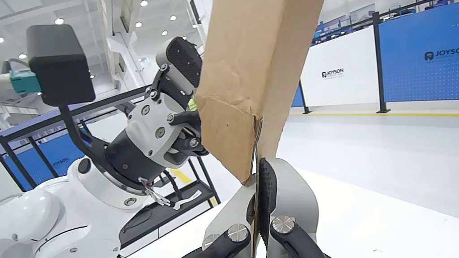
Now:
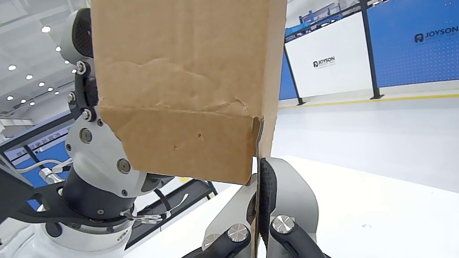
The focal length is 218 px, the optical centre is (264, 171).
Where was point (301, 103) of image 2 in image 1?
[307, 111]
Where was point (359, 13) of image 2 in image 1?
[370, 27]
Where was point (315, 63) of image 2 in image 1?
[324, 74]
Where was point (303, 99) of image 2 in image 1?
[309, 108]
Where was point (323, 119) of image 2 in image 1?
[328, 129]
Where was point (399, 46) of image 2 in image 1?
[408, 63]
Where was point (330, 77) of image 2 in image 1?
[338, 88]
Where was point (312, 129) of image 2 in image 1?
[316, 138]
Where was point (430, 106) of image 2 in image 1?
[436, 124]
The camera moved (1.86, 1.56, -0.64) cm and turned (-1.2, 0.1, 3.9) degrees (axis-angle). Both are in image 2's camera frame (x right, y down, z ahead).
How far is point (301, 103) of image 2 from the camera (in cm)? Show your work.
Match in image 1: (307, 111)
Lens distortion: small
With the camera's turn undone = (307, 111) rotated by (1.2, -0.1, -3.9) degrees = (303, 103)
Parallax in x = 303 - 301 = 2 px, too small to triangulate
Depth ≈ 361.6 cm
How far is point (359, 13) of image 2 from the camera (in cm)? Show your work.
Match in image 1: (370, 27)
Lens distortion: too large to triangulate
Depth ≈ 233.5 cm
